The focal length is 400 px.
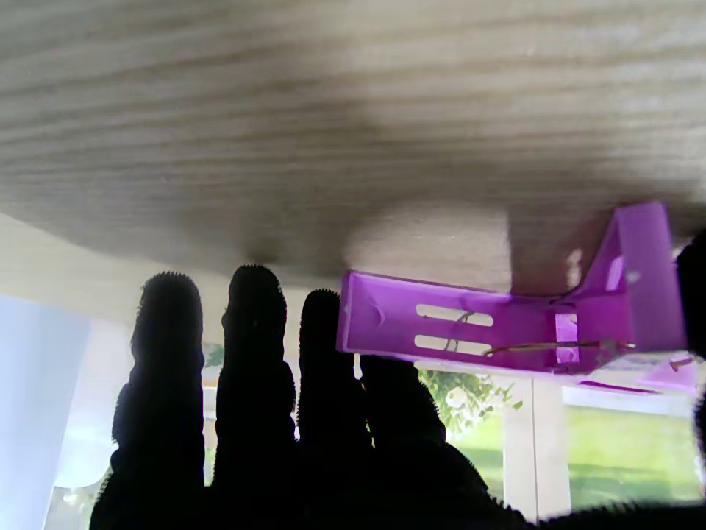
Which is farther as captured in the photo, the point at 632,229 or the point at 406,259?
the point at 406,259

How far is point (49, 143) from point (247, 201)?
4.2 cm

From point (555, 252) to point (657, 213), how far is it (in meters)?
0.038

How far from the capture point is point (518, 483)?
22.46 inches

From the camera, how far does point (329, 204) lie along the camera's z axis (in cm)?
9.7

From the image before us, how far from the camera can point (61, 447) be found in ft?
2.008

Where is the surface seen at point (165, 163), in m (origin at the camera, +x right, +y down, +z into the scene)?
(-0.041, -0.022, 0.087)

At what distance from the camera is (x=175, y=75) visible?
0.061 metres

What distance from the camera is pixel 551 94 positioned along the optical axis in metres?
0.055

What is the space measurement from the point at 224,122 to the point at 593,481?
0.682 metres

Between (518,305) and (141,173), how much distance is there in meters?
0.121

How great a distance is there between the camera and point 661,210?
0.070 m

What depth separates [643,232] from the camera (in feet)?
0.230

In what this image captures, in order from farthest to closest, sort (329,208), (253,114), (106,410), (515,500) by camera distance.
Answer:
(106,410)
(515,500)
(329,208)
(253,114)

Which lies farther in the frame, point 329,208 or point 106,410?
point 106,410

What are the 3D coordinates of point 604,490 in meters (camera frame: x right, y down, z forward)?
(0.346, 0.310, 0.544)

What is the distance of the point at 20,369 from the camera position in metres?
0.571
